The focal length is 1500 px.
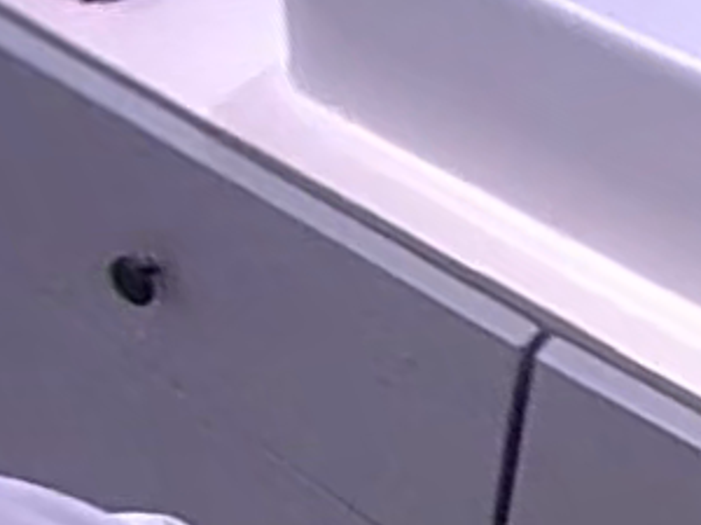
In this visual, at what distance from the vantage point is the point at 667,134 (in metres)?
0.734

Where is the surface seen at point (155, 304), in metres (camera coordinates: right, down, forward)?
(-0.118, 0.026, 0.912)

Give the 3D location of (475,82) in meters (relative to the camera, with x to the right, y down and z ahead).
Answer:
(0.067, -0.096, 0.799)

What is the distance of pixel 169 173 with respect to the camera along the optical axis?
842 millimetres

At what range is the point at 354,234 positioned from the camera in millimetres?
776

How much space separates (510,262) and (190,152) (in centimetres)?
19.4

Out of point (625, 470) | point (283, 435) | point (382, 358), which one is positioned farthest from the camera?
point (283, 435)

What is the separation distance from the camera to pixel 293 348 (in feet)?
2.766

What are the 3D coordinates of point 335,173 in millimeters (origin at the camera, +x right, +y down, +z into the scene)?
(-8, -48, 810)

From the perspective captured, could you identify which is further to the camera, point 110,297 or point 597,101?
point 110,297

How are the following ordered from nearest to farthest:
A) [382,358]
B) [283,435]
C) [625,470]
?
[625,470]
[382,358]
[283,435]

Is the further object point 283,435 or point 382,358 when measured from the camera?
point 283,435

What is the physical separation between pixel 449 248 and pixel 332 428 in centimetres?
14.8

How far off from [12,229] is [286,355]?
227 millimetres

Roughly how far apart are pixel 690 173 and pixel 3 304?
0.481 metres

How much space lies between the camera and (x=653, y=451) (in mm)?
693

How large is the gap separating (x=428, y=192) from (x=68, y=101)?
0.228 metres

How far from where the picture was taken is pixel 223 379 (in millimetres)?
899

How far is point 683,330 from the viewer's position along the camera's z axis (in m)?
0.715

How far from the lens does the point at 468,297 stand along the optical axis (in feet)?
2.429

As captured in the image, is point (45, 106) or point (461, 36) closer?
point (461, 36)

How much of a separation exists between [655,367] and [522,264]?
0.280 feet

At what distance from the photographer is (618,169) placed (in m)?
0.787
